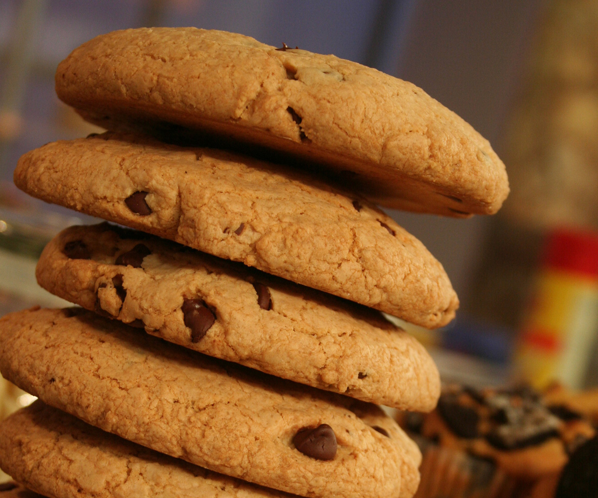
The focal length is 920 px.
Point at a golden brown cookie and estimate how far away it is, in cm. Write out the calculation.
Position in the image: (289, 110)
Edge pixels: (74, 53), (504, 172)
Size in the image = √((504 − 74)² + (172 − 53)²) = 446 px
True size ≈ 9.2 cm
Depth = focal length × true size / size in the image = 920 × 9.2 / 446 = 19.0 cm
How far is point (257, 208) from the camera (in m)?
0.188
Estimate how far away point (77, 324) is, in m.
0.201
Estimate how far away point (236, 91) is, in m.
0.182
